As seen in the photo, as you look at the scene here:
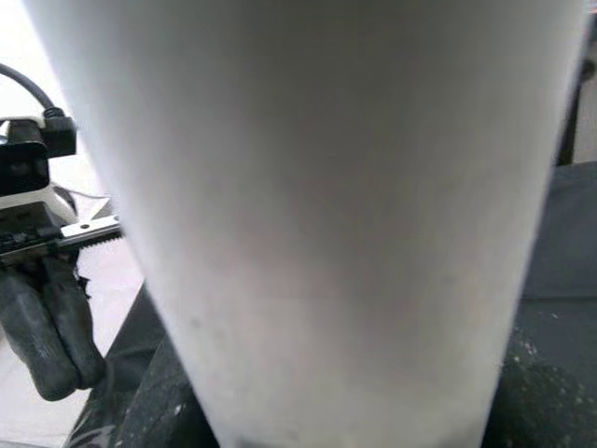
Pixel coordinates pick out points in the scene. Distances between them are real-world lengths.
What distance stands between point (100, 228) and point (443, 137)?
0.232 metres

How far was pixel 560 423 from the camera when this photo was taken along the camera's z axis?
0.056 metres

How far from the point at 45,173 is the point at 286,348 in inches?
8.35

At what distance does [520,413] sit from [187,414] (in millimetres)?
53

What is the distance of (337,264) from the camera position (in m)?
0.046

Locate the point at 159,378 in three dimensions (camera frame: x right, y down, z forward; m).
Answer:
(-0.023, 0.028, 0.065)

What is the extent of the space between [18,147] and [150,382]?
18.1 centimetres

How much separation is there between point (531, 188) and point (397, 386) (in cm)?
3.3

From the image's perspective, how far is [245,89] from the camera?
3.8 centimetres

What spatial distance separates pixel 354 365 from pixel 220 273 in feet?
0.076

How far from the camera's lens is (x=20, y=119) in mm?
205

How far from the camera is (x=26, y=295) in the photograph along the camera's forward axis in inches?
7.34

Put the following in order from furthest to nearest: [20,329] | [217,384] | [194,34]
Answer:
[20,329]
[217,384]
[194,34]

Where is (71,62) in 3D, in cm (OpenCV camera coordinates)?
(-2.5, -1.7, 4.1)

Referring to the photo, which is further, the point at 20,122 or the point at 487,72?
the point at 20,122

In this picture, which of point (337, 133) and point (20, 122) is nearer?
point (337, 133)

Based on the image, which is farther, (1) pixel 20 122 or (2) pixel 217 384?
(1) pixel 20 122

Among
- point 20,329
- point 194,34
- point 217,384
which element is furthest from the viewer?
point 20,329

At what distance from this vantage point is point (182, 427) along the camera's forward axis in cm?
6.0

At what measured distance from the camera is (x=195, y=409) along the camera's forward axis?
0.206 ft

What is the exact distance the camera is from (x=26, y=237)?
0.668 ft

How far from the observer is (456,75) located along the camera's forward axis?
0.037 m

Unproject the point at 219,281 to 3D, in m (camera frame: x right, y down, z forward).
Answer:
(-0.010, 0.008, 0.050)
